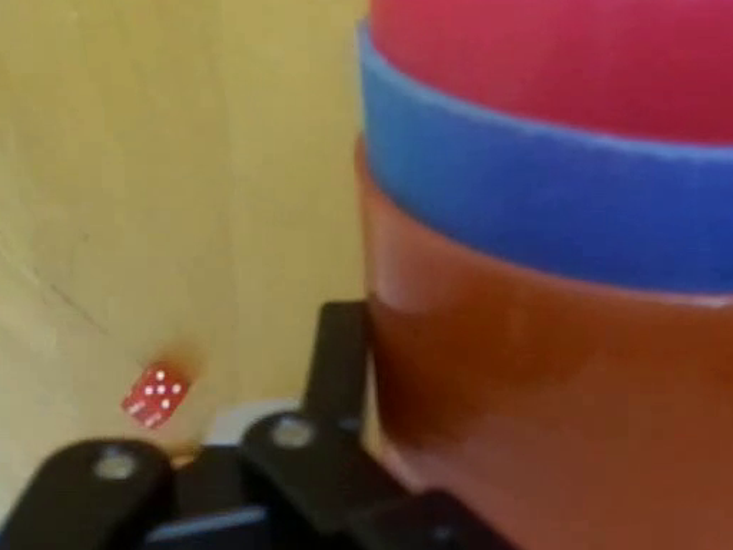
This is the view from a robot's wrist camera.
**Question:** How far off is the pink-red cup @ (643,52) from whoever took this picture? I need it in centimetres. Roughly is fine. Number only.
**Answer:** 10

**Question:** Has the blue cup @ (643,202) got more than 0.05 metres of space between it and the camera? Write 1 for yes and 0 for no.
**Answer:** 1

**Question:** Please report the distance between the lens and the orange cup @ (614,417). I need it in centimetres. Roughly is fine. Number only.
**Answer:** 13

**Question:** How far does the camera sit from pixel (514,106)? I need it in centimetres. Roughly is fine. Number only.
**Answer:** 11

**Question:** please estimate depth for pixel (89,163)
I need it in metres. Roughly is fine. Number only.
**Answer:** 0.32

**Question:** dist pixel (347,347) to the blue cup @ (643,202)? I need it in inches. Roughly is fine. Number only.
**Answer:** 2

